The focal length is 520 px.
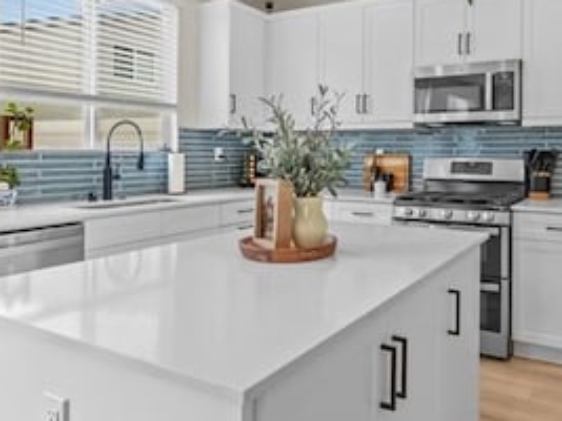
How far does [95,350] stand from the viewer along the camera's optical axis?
40.9 inches

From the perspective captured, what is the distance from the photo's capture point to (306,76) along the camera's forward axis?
4.37 meters

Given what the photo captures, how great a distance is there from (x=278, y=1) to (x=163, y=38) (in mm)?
1344

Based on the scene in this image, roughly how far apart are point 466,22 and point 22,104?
9.59 ft

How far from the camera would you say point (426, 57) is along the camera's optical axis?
12.0 feet

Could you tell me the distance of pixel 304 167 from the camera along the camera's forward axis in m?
1.63

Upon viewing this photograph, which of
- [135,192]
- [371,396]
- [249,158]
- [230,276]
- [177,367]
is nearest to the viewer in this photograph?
[177,367]

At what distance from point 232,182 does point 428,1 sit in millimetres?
2380

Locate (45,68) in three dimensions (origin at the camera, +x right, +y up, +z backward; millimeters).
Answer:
(-1409, 910, -3462)

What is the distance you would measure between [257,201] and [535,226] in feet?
6.78

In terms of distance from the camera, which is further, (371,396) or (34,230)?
(34,230)

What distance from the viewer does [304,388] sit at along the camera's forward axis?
39.2 inches

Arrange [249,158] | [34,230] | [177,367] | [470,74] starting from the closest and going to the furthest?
1. [177,367]
2. [34,230]
3. [470,74]
4. [249,158]

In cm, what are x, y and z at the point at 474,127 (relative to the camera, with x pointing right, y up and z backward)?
(147, 63, -368)

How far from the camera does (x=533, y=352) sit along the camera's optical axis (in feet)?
10.4

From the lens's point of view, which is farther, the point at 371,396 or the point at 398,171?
the point at 398,171

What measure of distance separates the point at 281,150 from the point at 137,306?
606mm

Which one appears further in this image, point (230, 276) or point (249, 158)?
point (249, 158)

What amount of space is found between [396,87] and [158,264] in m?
2.73

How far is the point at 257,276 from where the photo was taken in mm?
1493

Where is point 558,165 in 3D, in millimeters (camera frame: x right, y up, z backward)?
(1986, 316, -3395)

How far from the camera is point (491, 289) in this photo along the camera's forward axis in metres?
3.16

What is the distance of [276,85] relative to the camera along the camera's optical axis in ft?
15.1
